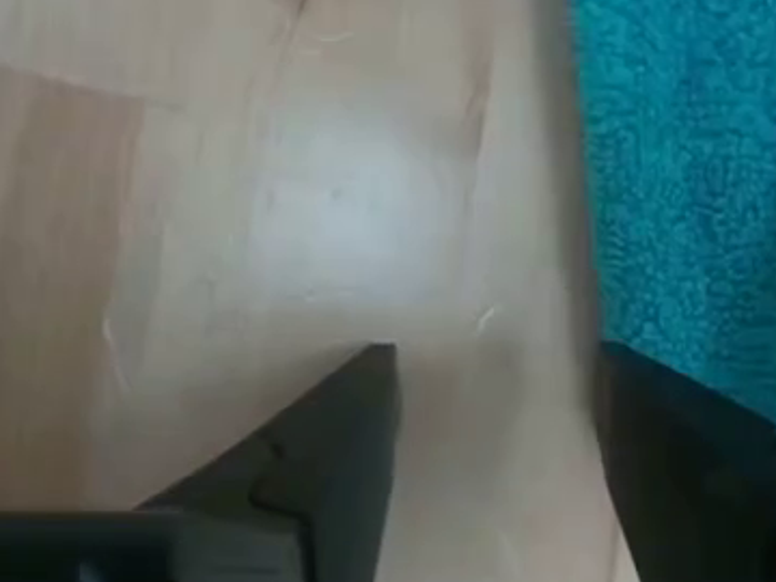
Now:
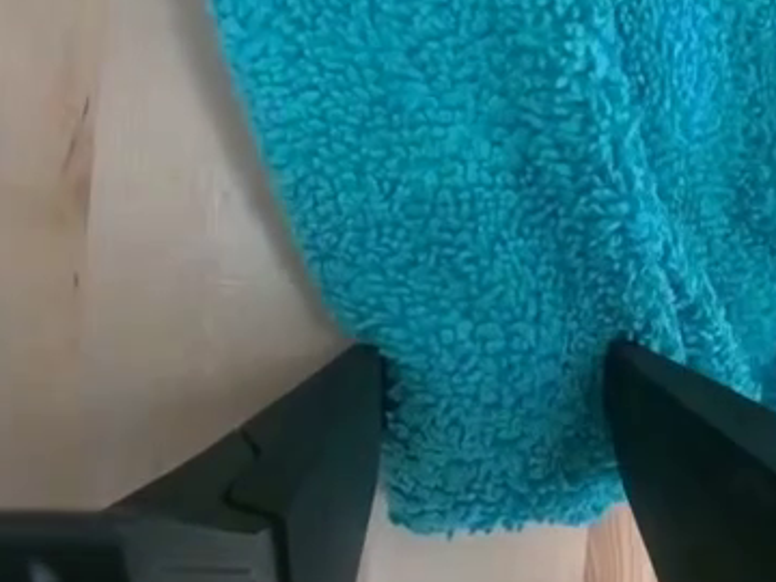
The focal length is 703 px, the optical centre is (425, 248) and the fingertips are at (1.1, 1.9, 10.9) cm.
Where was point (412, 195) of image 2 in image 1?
[692, 160]
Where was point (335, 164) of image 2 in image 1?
[644, 126]
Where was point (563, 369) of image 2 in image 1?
out of view
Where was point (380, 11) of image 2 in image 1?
[704, 9]
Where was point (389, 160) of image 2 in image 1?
[681, 129]
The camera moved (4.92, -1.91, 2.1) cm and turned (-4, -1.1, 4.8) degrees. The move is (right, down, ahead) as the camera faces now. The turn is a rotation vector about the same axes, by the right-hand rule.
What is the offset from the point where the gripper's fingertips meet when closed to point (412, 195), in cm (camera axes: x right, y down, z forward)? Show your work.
Same point in image 1: (692, 160)
Lens distortion: small
With the camera's turn undone = (692, 160) rotated by (4, 1.1, -4.8) degrees = (700, 86)
Disparity in x = 700 - 412 = 288 px
Pixels from centre = 700 - 425 = 275 px
Depth = (focal length * move right - pixels from centre * move ahead) / disparity = (703 * 4.92 - 275 * 2.1) / 288 = (3458.76 - 577.5) / 288 = 2881.26 / 288 = 10.0 cm
Right of the camera = (x - centre x) * depth / focal length = (412 - 425) * 10.0 / 703 = -0.2 cm
Down from the camera = (y - centre y) * depth / focal length = (195 - 248) * 10.0 / 703 = -0.8 cm
Offset = (right, down, depth) - fingertips = (-0.2, -0.8, 10.0) - (1.1, 1.9, 10.9) = (-1.3, -2.7, -0.9) cm
Would closing now pinch that exact spot? no
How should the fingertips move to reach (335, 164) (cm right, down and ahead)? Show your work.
Same point in image 1: (644, 126)
Lens distortion: small
With the camera's turn undone = (644, 126) rotated by (4, 1.1, -4.8) degrees = (649, 55)
Disparity in x = 649 - 335 = 314 px
Pixels from centre = 649 - 425 = 224 px
Depth = (focal length * move right - pixels from centre * move ahead) / disparity = (703 * 4.92 - 224 * 2.1) / 314 = (3458.76 - 470.4) / 314 = 2988.36 / 314 = 9.5 cm
Right of the camera = (x - centre x) * depth / focal length = (335 - 425) * 9.5 / 703 = -1.2 cm
Down from the camera = (y - centre y) * depth / focal length = (164 - 248) * 9.5 / 703 = -1.1 cm
Offset = (right, down, depth) - fingertips = (-1.2, -1.1, 9.5) - (1.1, 1.9, 10.9) = (-2.3, -3.0, -1.4) cm
Would closing now pinch that exact spot? no
